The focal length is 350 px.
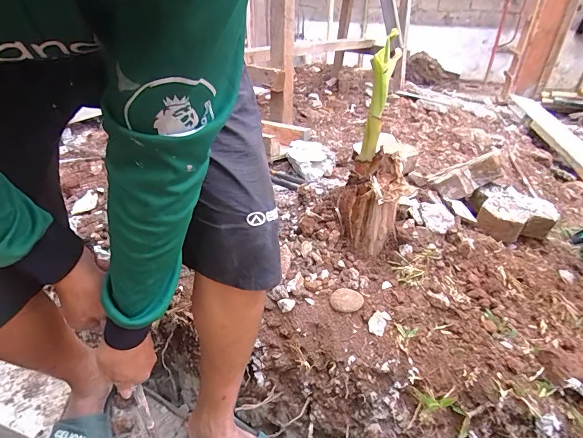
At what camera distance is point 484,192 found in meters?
0.909

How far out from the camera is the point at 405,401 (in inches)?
23.68

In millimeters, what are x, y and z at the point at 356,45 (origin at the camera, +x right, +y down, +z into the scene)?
(405, -1075, 2144)

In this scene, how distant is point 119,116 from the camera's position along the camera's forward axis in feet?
0.859

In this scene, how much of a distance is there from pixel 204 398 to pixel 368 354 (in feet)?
0.948

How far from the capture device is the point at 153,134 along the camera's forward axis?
264 millimetres

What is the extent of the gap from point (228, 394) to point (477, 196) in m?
0.791

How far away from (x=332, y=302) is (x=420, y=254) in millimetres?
216

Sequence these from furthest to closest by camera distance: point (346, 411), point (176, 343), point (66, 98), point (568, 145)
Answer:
point (568, 145)
point (176, 343)
point (346, 411)
point (66, 98)

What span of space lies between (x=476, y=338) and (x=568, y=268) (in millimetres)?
389

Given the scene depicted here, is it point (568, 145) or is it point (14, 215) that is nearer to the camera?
point (14, 215)

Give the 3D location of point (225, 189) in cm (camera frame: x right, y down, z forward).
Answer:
(-7.6, -3.4, 39.9)

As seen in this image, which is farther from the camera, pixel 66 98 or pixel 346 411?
pixel 346 411

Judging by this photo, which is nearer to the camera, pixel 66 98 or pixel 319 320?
pixel 66 98

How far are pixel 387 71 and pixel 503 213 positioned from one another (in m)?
0.468

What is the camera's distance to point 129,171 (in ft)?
0.986

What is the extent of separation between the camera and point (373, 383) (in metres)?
0.606

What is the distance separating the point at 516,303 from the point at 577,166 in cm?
155.9

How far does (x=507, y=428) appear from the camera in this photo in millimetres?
565

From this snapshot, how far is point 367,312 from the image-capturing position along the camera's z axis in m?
0.662

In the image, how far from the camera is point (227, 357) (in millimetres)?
517

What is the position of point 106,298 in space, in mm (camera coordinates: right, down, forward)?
(-211, 90, 394)

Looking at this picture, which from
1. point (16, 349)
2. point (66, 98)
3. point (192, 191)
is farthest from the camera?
point (16, 349)
